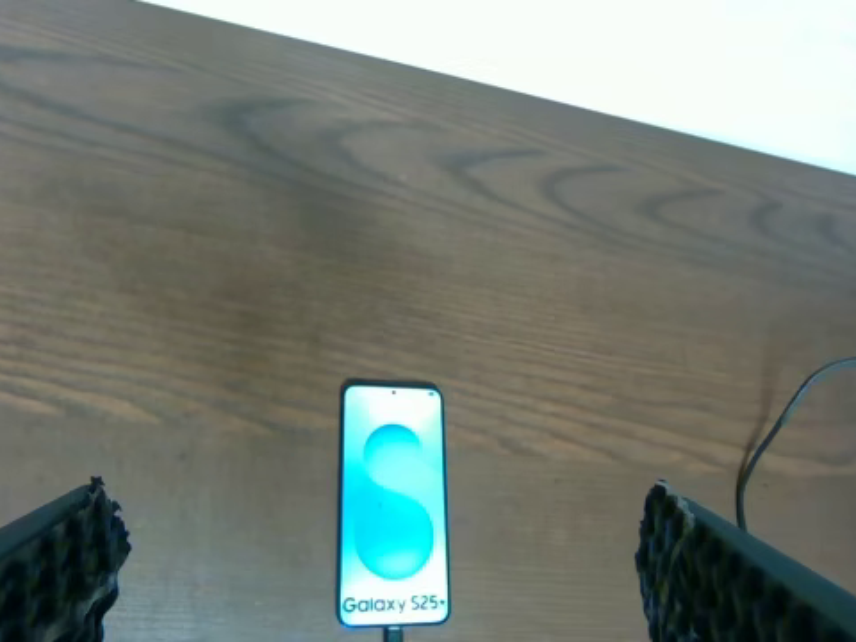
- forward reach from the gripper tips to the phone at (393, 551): 209 millimetres
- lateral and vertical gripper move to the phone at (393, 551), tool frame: 4 millimetres to the right / 236 millimetres down
